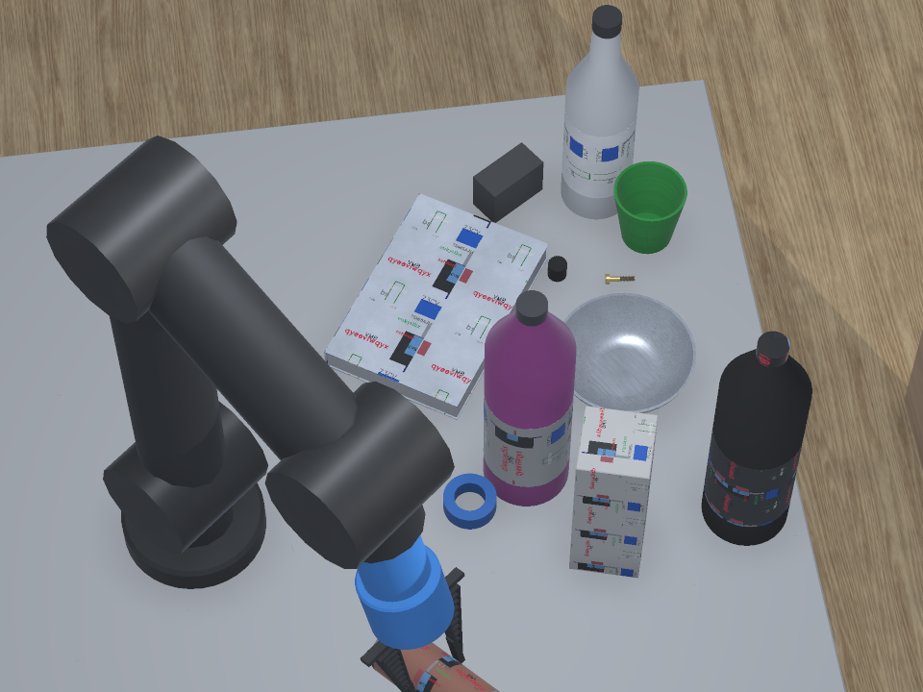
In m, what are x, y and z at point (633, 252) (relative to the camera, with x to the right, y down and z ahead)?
(0.185, -0.101, 2.945)

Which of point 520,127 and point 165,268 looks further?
point 520,127

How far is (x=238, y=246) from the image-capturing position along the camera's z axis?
9.677ft

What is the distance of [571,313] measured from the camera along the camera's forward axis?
9.357 ft

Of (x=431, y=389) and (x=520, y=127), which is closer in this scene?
(x=431, y=389)

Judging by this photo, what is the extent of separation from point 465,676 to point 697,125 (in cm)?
79.1

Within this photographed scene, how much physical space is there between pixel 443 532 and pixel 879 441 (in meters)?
1.141

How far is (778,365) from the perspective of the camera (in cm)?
251.8

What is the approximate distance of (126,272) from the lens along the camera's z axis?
225.3 cm

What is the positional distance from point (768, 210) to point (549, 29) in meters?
0.456

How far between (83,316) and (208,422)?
0.408 m

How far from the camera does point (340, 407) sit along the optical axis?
229.0 cm

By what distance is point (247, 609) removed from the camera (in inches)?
106.97

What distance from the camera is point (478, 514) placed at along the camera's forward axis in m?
2.752

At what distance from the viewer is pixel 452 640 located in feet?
8.337

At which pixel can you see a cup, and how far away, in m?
[649,205], 2.958 m

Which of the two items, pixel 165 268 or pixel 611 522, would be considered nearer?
pixel 165 268

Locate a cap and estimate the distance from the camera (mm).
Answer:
[557, 268], 2909 mm

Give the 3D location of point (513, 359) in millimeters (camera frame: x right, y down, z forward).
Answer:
(49, 13, 2571)
